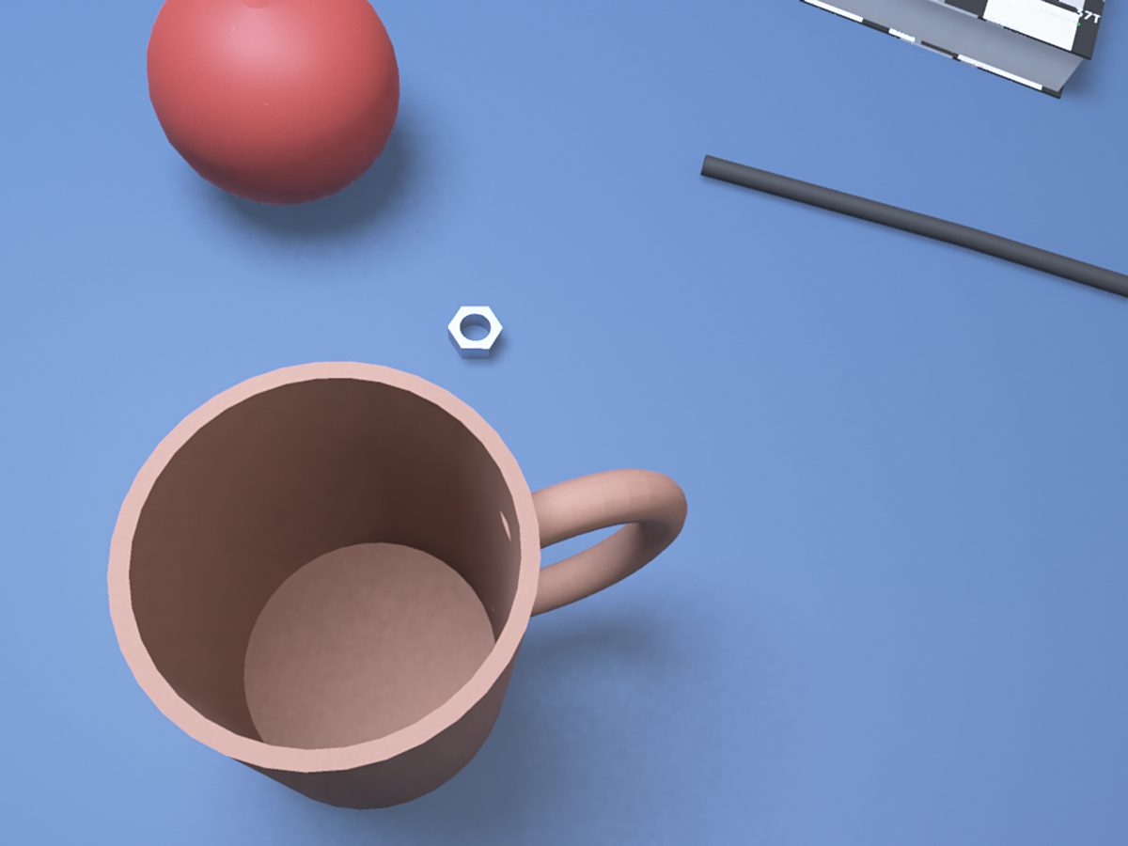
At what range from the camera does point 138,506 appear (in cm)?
15.5

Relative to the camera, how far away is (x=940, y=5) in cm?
33.1

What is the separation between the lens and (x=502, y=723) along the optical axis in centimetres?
24.1

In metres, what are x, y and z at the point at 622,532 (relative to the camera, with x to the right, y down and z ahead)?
(0.013, 0.024, 0.218)

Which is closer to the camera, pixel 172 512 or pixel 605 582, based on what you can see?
pixel 172 512

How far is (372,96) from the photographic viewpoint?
0.26 m

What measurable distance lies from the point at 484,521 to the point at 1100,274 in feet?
0.72

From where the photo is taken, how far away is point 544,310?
0.945 feet

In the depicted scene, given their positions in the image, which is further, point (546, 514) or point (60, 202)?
point (60, 202)

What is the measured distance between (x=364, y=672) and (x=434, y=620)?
0.02 metres

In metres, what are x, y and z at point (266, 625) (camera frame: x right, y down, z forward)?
(-0.071, 0.048, 0.240)

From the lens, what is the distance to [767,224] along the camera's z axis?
0.31 meters

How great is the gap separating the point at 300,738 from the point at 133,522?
9.6 centimetres

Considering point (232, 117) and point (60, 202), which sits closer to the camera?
point (232, 117)

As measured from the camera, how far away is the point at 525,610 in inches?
6.08

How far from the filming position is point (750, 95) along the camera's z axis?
329 mm

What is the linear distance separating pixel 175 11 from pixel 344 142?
0.05 m

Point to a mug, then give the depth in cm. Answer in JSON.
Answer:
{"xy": [353, 575], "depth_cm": 24.7}
